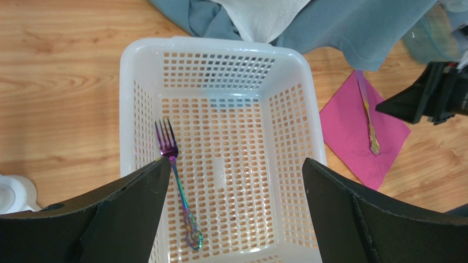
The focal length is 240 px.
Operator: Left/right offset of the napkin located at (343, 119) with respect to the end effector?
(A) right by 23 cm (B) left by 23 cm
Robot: (A)
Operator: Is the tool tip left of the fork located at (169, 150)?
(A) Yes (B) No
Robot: (B)
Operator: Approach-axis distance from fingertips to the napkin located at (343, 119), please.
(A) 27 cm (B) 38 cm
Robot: (A)
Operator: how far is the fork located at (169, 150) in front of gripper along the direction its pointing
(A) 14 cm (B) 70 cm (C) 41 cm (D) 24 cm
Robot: (A)
